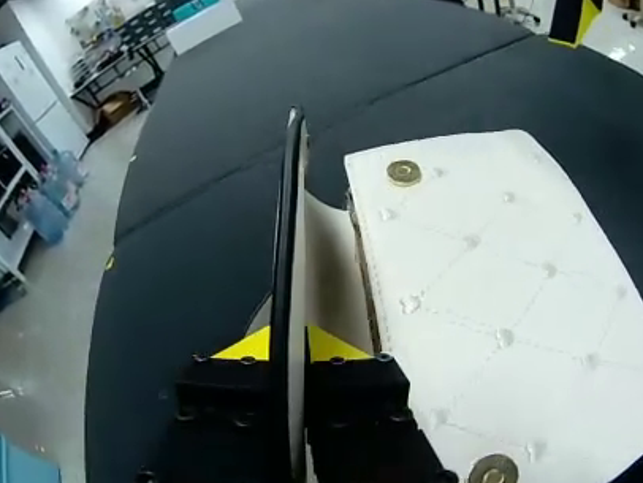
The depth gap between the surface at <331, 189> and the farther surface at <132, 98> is 359.6 cm.
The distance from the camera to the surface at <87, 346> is 140.7 cm.
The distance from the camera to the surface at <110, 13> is 323.5 cm.
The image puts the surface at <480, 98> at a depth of 31.0 cm.
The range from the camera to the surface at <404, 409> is 7.4 cm.
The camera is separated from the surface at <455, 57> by 37.9 cm.
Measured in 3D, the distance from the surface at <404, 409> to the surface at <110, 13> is 543.3 cm.
